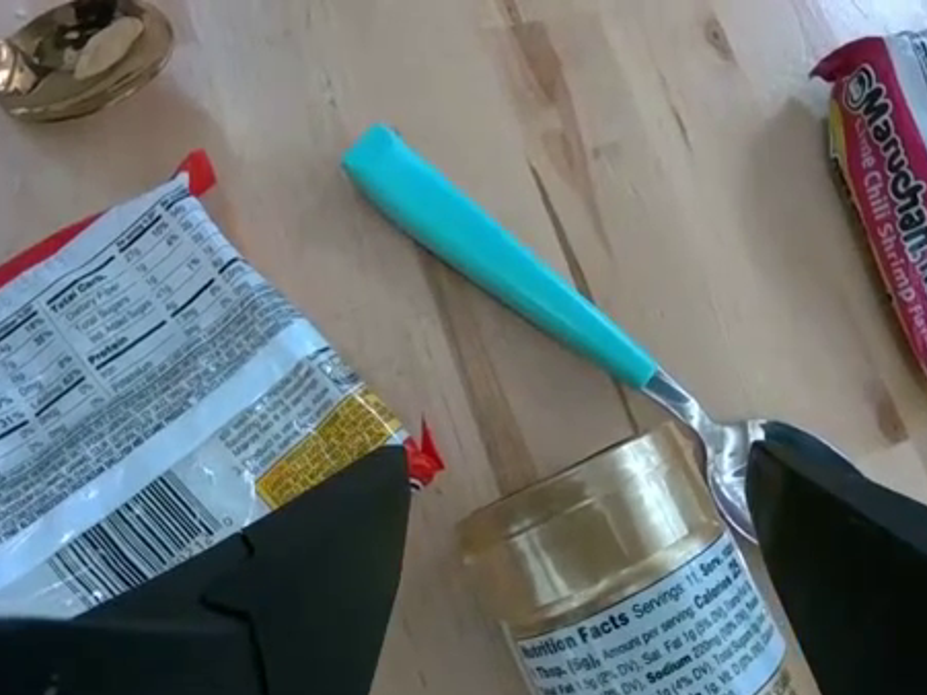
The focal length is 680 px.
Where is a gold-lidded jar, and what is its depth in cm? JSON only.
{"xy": [636, 587], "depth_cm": 13.4}
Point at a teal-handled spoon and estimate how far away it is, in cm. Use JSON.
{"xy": [531, 278], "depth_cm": 19.5}
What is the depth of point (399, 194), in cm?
19.4
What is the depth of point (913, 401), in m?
0.22
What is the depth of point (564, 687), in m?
0.14
